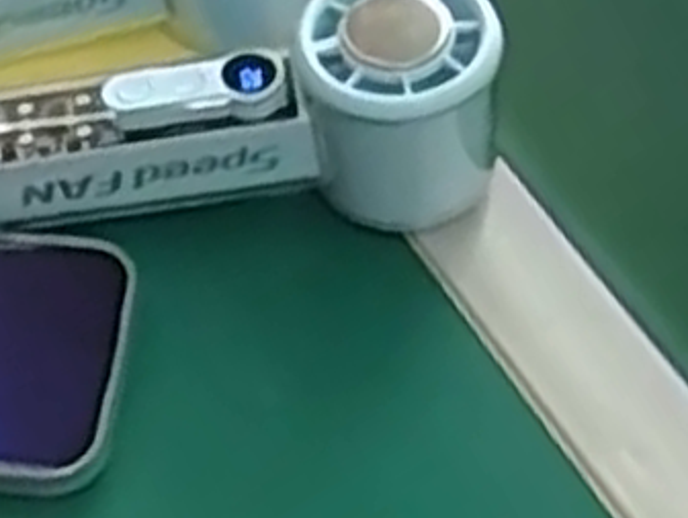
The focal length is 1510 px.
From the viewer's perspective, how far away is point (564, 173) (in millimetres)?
1162

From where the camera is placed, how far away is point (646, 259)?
3.819ft

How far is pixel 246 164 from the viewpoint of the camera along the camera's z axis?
43.4cm

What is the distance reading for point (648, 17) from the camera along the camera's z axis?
1102mm

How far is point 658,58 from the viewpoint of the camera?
110.8cm

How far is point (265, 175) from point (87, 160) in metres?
0.05

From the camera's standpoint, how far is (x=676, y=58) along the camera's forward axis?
1.10 metres

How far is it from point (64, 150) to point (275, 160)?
2.34 inches

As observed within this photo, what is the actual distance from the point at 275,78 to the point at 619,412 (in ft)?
0.46

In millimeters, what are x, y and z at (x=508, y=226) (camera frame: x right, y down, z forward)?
(50, -10, 460)

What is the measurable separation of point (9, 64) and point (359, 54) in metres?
0.13

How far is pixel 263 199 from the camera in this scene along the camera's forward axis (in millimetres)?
449

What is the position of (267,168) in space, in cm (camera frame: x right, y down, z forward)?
(-2.2, -2.6, 43.6)

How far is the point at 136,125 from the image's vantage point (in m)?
0.42

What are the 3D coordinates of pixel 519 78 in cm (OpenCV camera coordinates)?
(13.4, -13.8, 114.8)

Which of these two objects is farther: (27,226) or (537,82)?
(537,82)

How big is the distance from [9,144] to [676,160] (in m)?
0.79

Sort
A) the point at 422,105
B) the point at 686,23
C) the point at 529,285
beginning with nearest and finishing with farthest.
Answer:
the point at 422,105 < the point at 529,285 < the point at 686,23

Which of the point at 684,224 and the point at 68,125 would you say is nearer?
the point at 68,125

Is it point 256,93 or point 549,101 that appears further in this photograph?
point 549,101

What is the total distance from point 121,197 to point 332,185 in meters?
0.06

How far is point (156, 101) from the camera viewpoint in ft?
1.39

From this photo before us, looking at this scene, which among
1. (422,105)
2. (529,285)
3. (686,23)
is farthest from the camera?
(686,23)
